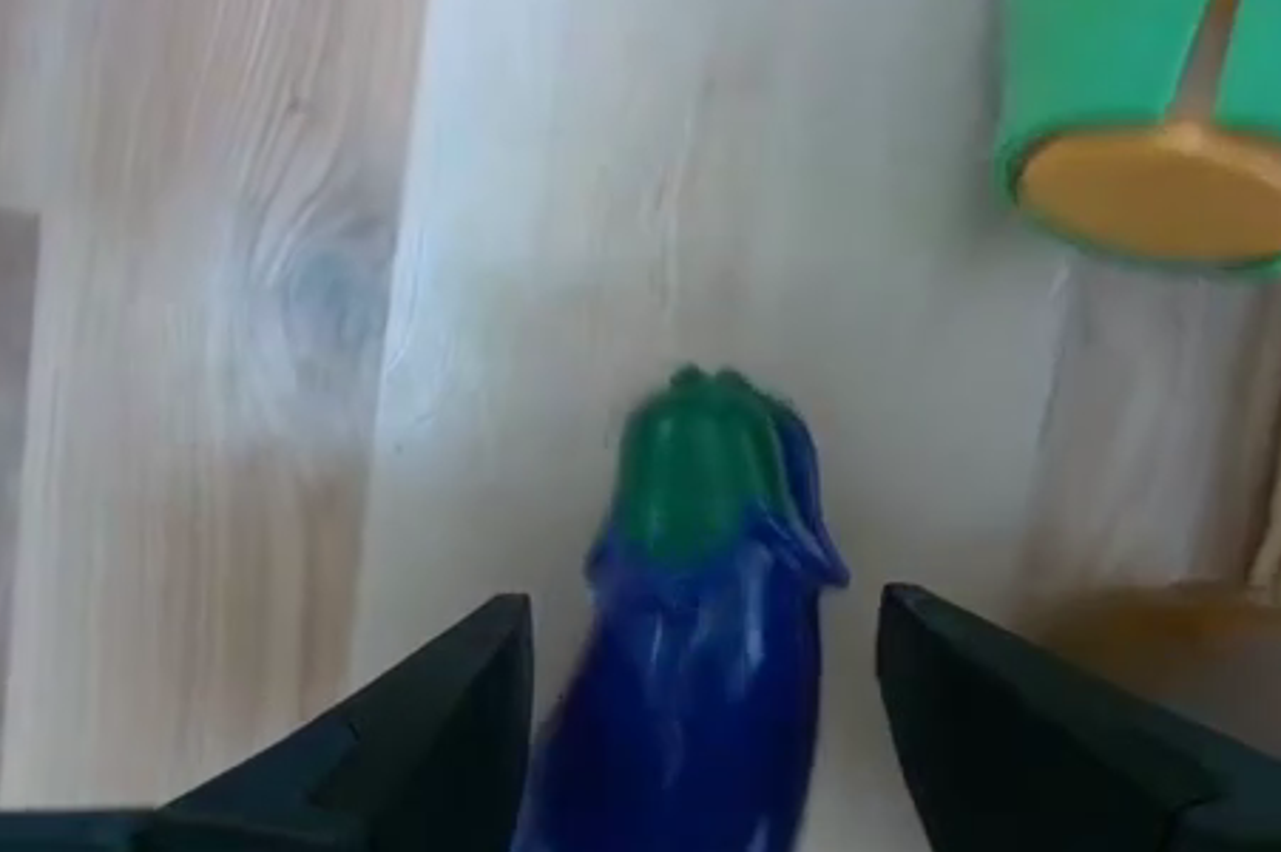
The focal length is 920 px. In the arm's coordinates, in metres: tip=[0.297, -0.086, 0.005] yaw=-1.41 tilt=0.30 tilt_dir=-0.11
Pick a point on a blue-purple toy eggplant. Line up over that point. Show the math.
Blue-purple toy eggplant: pixel (668, 788)
Where the gripper would land: (702, 629)
Gap right in the picture ≈ -0.005 m
Gap up in the picture ≈ -0.014 m
Picture right, in the arm's axes = (cos(yaw), sin(yaw)) = (cos(-1.41), sin(-1.41)) = (0.160, -0.987)
Picture up, in the arm's axes = (-sin(yaw), cos(yaw)) = (0.987, 0.160)
Move = gap right * picture right + gap up * picture up = -0.005 * (0.160, -0.987) + (-0.014) * (0.987, 0.160) = (-0.015, 0.003) m
New position = tip + move = (0.297, -0.086) + (-0.015, 0.003) = (0.282, -0.083) m
Distance to move = sqrt((-0.015)^2 + 0.003^2) = 0.015 m
Already lined up (within 0.02 m)? 0.015 < 0.02, so yes
